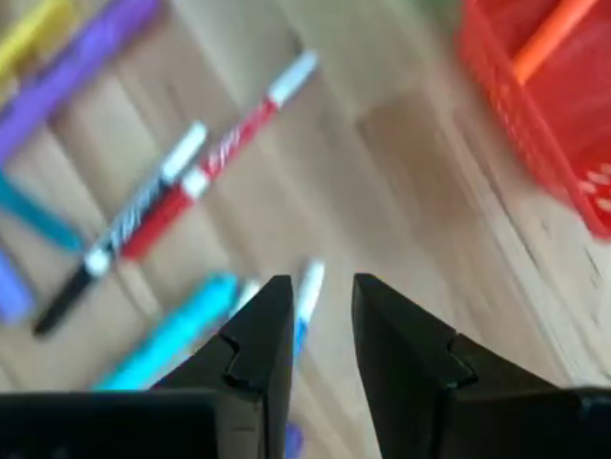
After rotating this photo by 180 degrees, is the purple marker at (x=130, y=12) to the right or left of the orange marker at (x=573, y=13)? right
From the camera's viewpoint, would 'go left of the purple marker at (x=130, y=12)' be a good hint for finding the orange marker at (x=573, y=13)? no
